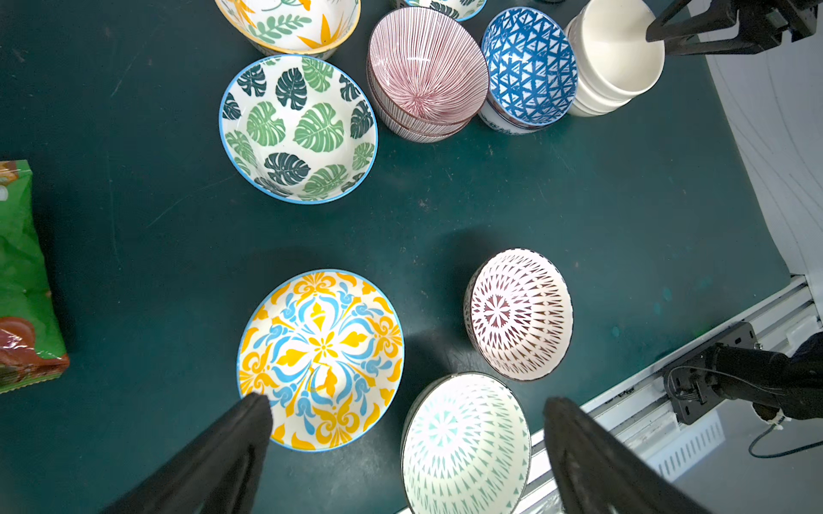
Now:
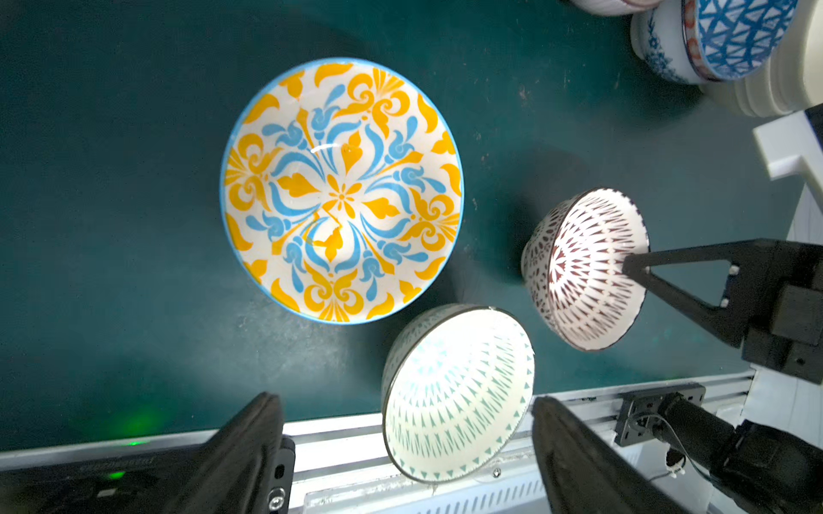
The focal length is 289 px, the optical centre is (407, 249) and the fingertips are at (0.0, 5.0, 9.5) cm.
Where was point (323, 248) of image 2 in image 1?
[324, 389]
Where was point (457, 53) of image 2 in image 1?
[363, 207]
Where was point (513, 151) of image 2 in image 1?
[435, 242]
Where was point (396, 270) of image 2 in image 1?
[376, 381]
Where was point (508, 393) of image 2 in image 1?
[513, 432]
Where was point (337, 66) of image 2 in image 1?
[281, 289]
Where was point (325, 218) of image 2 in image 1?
[318, 367]
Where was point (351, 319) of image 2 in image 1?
[353, 437]
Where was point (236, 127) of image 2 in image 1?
[238, 357]
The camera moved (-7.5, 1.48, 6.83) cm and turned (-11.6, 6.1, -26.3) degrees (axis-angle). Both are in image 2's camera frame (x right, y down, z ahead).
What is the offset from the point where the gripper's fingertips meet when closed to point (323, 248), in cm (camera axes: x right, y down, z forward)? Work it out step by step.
Same point in image 1: (324, 389)
Lens distortion: small
Corrected for the turn = (324, 389) rotated by (11.6, -6.1, 26.3) degrees = (256, 273)
Parallax in x = 256 - 323 = -67 px
Pixels from centre = 256 - 407 = -151 px
Depth = (focal length × move right - pixels from centre × move ahead) / parallax = (289 × (-7.5) - (-151) × 6.83) / (-67) = (-2167.5 - (-1031.33)) / (-67) = -1136.17 / (-67) = 17.0 cm
Right of the camera = (x - centre x) × depth / focal length = (323 - 407) × 17.0 / 289 = -4.9 cm
Down from the camera = (y - centre y) × depth / focal length = (248 - 249) × 17.0 / 289 = -0.1 cm
Offset = (right, down, depth) - fingertips = (-4.9, -0.1, 17.0) - (0.0, 5.0, 9.5) = (-4.9, -5.1, 7.5) cm
Between the fingers? no
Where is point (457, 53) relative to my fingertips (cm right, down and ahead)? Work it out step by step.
Same point in image 1: (363, 207)
Lens distortion: small
Corrected for the turn = (363, 207) rotated by (11.6, -6.1, 26.3) degrees = (367, 121)
Parallax in x = 367 - 457 = -90 px
Pixels from centre = 367 - 407 = -40 px
Depth = (focal length × move right - pixels from centre × move ahead) / parallax = (289 × (-7.5) - (-40) × 6.83) / (-90) = (-2167.5 - (-273.2)) / (-90) = -1894.3 / (-90) = 21.0 cm
Right of the camera ≈ 3.6 cm
Down from the camera ≈ -13.3 cm
Offset = (right, down, depth) - fingertips = (3.6, -13.3, 21.0) - (0.0, 5.0, 9.5) = (3.6, -18.3, 11.5) cm
Between the fingers? no
